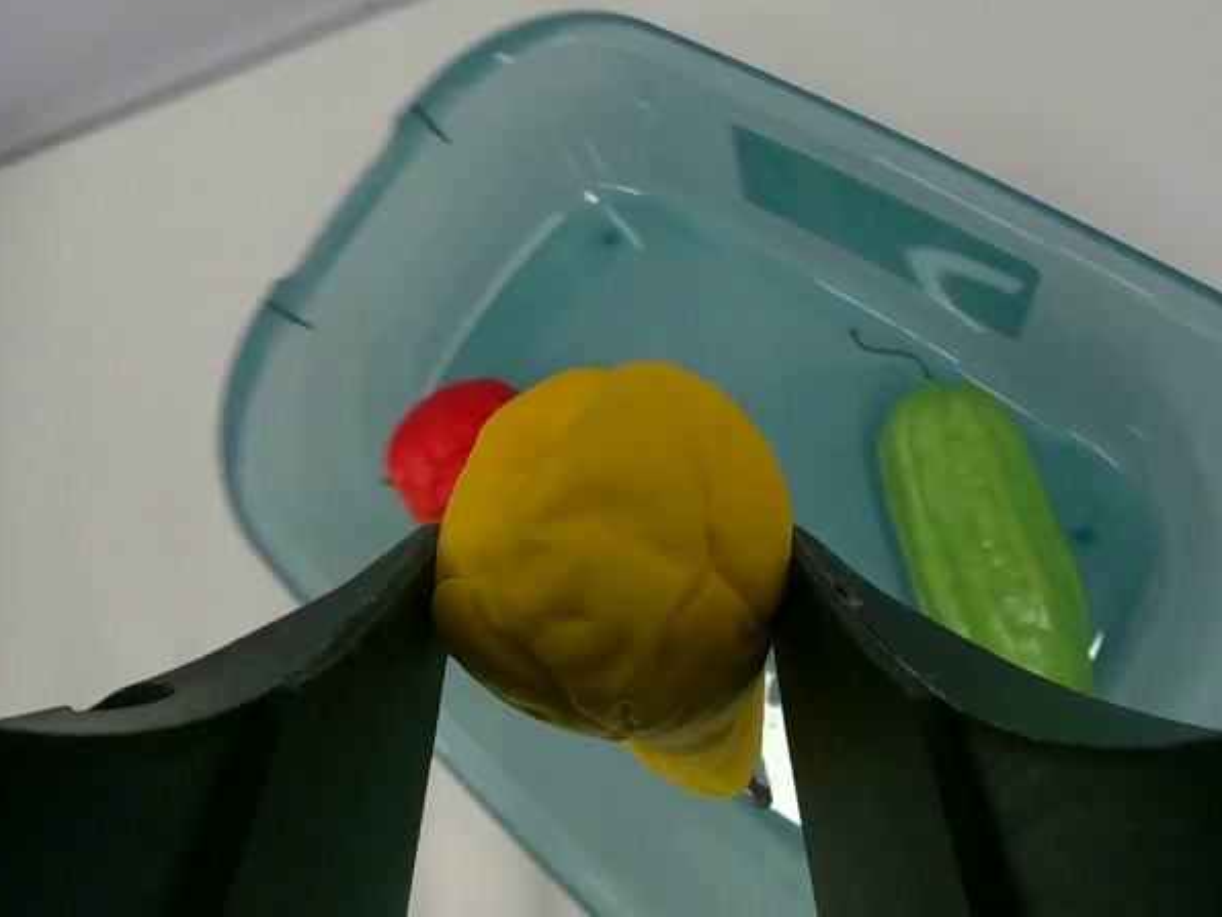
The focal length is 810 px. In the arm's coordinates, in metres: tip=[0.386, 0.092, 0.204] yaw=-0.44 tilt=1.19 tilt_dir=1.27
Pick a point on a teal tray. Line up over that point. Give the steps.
Teal tray: at (599, 193)
Spot straight below the gripper: (613, 540)
Error right in the picture: about -0.067 m
Error up in the picture: about 0.193 m
Picture right, in the arm's axes = (cos(yaw), sin(yaw)) = (cos(-0.44), sin(-0.44)) = (0.905, -0.426)
Picture up, in the arm's axes = (-sin(yaw), cos(yaw)) = (0.426, 0.905)
Move = error right * picture right + error up * picture up = -0.067 * (0.905, -0.426) + 0.193 * (0.426, 0.905) = (0.022, 0.203) m
Target = tip + move = (0.386, 0.092) + (0.022, 0.203) = (0.408, 0.295) m
Length of the move = sqrt(0.022^2 + 0.203^2) = 0.204 m
Lined up already (within 0.02 m)? 0.204 >= 0.02, so no
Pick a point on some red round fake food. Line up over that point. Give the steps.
Red round fake food: at (431, 446)
Spot straight below the gripper: (613, 540)
Error right in the picture: about -0.117 m
Error up in the picture: about 0.061 m
Picture right, in the arm's axes = (cos(yaw), sin(yaw)) = (cos(-0.44), sin(-0.44)) = (0.905, -0.426)
Picture up, in the arm's axes = (-sin(yaw), cos(yaw)) = (0.426, 0.905)
Move = error right * picture right + error up * picture up = -0.117 * (0.905, -0.426) + 0.061 * (0.426, 0.905) = (-0.080, 0.105) m
Target = tip + move = (0.386, 0.092) + (-0.080, 0.105) = (0.306, 0.197) m
Length of the move = sqrt((-0.080)^2 + 0.105^2) = 0.132 m
Lined up already (within 0.02 m)? 0.132 >= 0.02, so no
